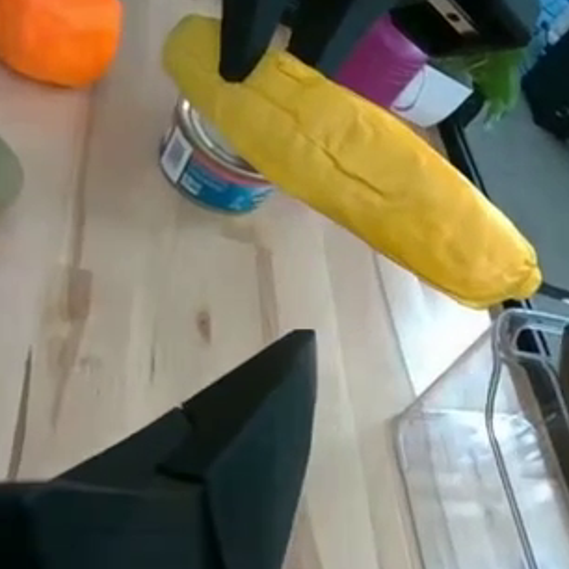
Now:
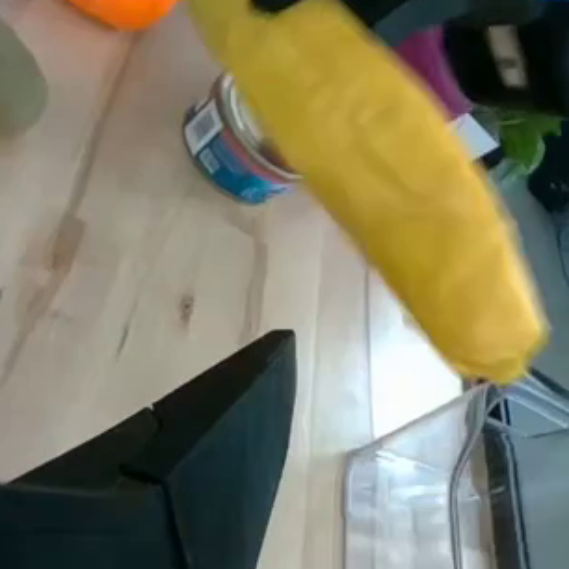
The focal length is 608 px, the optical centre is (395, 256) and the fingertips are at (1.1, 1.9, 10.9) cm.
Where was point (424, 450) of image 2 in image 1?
[468, 398]
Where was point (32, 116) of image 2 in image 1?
[14, 190]
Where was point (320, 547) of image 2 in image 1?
[387, 512]
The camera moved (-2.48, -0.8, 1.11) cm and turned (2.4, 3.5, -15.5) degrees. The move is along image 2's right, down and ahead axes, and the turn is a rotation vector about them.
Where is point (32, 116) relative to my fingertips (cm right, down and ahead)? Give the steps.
Match in image 1: (14, 190)
Lens distortion: small
With the camera's turn undone = (14, 190) rotated by (-2.4, -3.5, 15.5) degrees = (-7, 106)
Parallax in x = -7 - 32 = -39 px
Pixels from centre = -7 - 395 = -402 px
Depth = (focal length · move right - pixels from centre · move ahead) / parallax = (608 · (-2.48) - (-402) · 1.11) / (-39) = (-1507.84 - (-446.22)) / (-39) = -1061.62 / (-39) = 27.2 cm
Right of the camera ≈ -16.4 cm
Down from the camera ≈ -6.3 cm
Offset = (right, down, depth) - fingertips = (-16.4, -6.3, 27.2) - (1.1, 1.9, 10.9) = (-17.5, -8.2, 16.3) cm
Between the fingers? no
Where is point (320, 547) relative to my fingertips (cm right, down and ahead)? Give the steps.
Match in image 1: (387, 512)
Lens distortion: small
With the camera's turn undone = (387, 512) rotated by (-2.4, -3.5, 15.5) degrees = (276, 527)
Parallax in x = 276 - 320 = -44 px
Pixels from centre = 276 - 395 = -119 px
Depth = (focal length · move right - pixels from centre · move ahead) / parallax = (608 · (-2.48) - (-119) · 1.11) / (-44) = (-1507.84 - (-132.09)) / (-44) = -1375.75 / (-44) = 31.3 cm
Right of the camera ≈ -3.9 cm
Down from the camera ≈ 15.2 cm
Offset = (right, down, depth) - fingertips = (-3.9, 15.2, 31.3) - (1.1, 1.9, 10.9) = (-5.0, 13.3, 20.4) cm
Between the fingers? no
